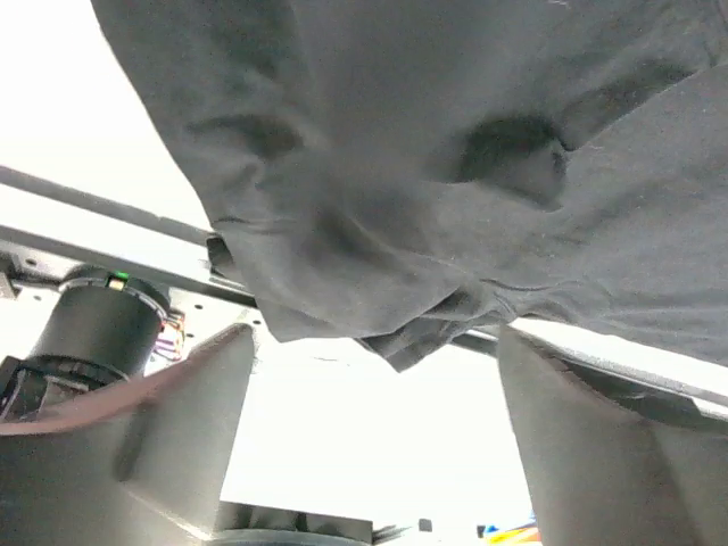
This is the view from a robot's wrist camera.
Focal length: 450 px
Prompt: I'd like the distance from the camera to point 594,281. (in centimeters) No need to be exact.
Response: 28 centimeters

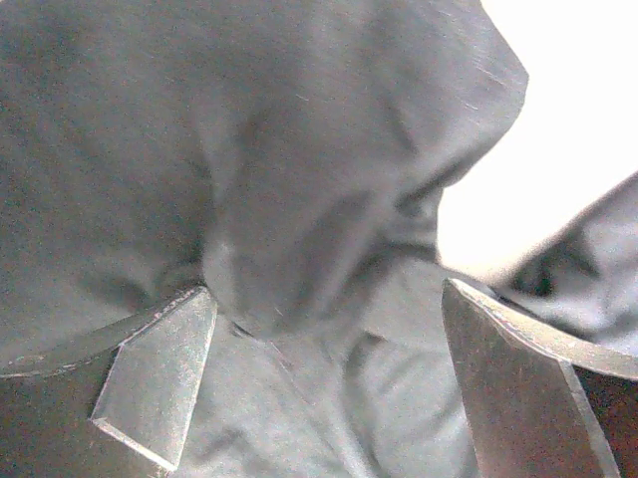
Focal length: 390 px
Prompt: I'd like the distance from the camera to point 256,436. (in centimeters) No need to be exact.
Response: 22 centimeters

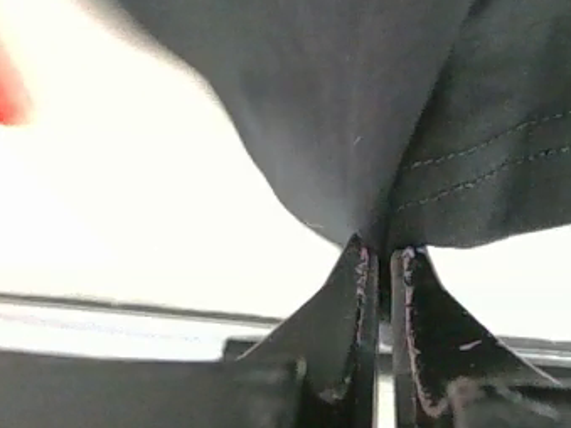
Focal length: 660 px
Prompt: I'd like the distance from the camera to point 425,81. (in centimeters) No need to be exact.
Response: 16 centimeters

